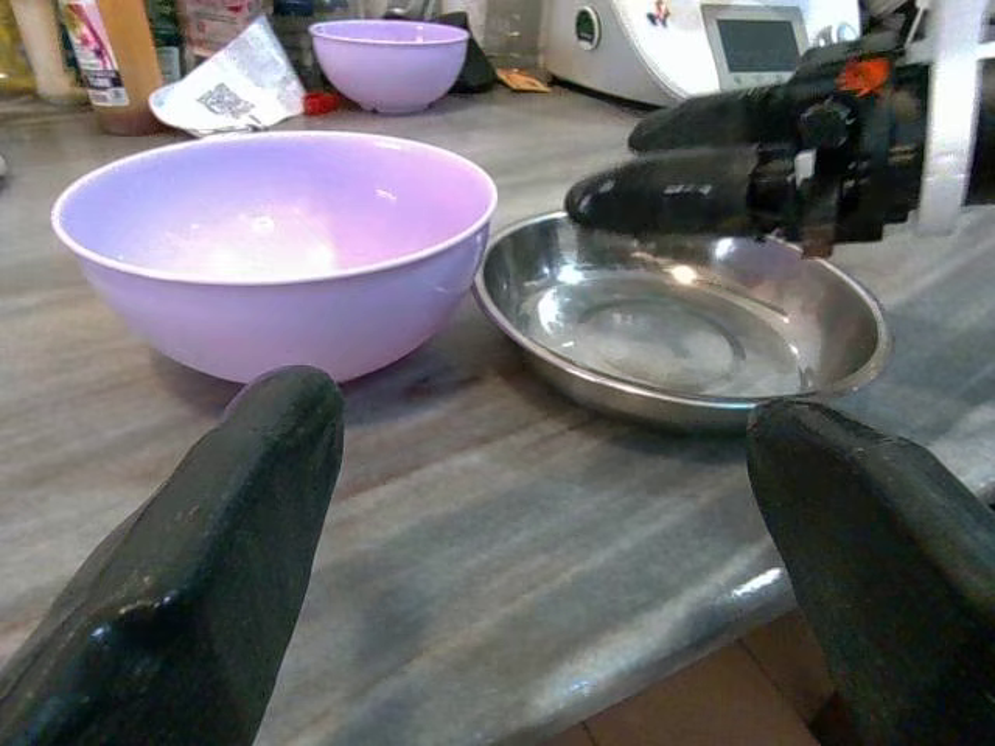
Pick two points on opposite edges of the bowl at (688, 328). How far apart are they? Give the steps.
Physical span ≈ 13.6 cm
Edges: (481, 304), (887, 352)
Span in the image = √((887 − 481)² + (352 − 304)²) = 409 px
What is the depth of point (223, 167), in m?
0.253
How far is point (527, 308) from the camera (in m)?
0.269
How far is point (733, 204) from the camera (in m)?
0.190
